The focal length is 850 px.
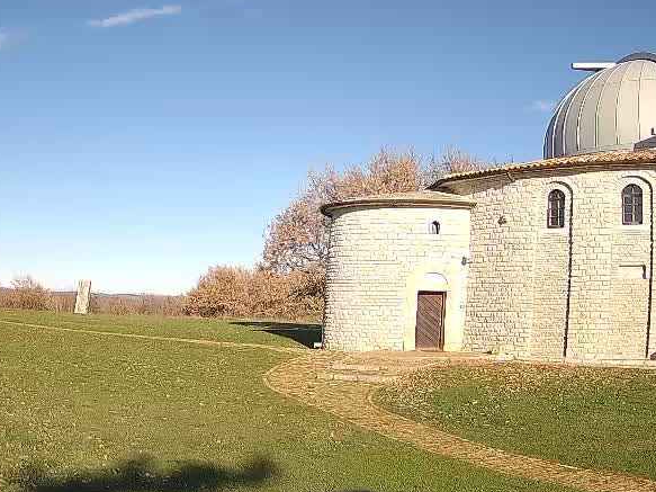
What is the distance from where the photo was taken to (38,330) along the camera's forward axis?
1140 inches

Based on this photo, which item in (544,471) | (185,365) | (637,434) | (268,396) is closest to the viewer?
(544,471)

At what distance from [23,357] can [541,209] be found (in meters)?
14.9

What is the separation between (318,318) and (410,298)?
22.2 metres

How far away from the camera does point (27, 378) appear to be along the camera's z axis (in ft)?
56.2

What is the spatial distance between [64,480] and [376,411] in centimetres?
786

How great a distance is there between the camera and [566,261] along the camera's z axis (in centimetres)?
2445

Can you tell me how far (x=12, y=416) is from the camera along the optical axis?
13.1 metres

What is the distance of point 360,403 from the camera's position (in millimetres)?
17481

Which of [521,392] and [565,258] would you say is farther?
[565,258]

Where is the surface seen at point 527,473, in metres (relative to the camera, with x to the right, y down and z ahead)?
(2.73, 3.13, 12.13)

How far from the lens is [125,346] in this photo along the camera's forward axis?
81.6ft

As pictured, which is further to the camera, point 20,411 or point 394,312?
point 394,312

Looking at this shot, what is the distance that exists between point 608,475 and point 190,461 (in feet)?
18.9

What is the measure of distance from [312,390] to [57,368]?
5785 millimetres

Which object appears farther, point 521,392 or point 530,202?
point 530,202

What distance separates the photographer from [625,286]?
23668 millimetres

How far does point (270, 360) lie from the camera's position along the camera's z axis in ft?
77.3

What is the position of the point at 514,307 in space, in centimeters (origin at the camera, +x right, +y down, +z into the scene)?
(538, 177, 2511)

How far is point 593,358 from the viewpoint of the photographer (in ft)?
78.0

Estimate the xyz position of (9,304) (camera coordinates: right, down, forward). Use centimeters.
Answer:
(-1928, 353, 5025)

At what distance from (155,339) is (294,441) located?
50.4 ft

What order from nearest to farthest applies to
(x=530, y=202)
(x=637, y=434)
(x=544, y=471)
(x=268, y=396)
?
(x=544, y=471)
(x=637, y=434)
(x=268, y=396)
(x=530, y=202)
